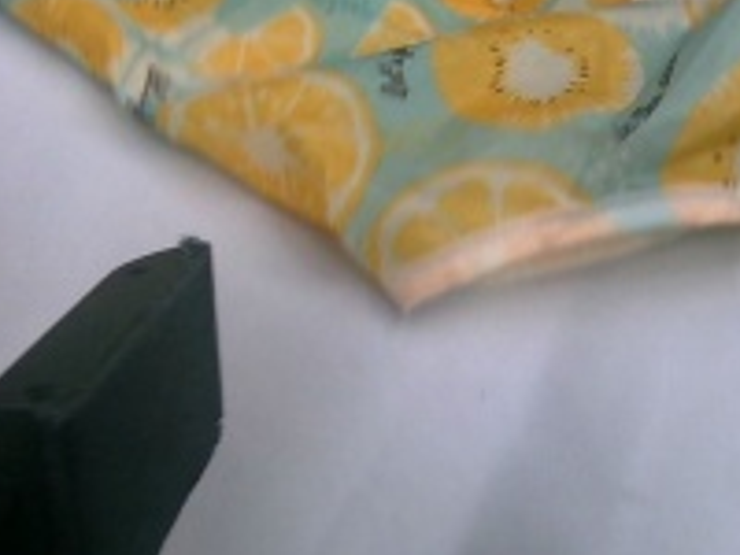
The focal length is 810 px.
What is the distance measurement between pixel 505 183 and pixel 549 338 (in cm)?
3.4

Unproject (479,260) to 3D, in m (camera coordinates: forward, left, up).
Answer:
(0.163, -0.023, 0.003)

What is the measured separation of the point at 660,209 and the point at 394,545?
9.0 centimetres

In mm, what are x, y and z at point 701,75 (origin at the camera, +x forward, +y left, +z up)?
(178, -77, 47)

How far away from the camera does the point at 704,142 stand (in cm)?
17.7

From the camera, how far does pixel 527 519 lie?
144 millimetres

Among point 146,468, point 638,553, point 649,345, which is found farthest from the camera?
point 649,345

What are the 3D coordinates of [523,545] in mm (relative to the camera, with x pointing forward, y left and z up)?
(141, -27, -47)

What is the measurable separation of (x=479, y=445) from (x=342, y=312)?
0.127 ft

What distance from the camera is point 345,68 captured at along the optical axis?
0.185 meters

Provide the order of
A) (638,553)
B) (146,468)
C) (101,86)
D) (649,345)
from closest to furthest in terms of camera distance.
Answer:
1. (146,468)
2. (638,553)
3. (649,345)
4. (101,86)

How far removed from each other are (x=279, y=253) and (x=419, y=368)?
0.039 metres

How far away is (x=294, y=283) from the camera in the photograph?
17.0 cm

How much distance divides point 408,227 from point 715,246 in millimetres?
76

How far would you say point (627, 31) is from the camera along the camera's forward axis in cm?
19.2

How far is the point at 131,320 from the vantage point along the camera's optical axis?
8.1 centimetres

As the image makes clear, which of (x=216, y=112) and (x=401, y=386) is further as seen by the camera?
(x=216, y=112)

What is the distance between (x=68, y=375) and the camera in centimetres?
7.2

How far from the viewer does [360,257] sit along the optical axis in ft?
0.555

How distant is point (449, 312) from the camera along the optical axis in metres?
0.168

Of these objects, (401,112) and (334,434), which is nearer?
(334,434)
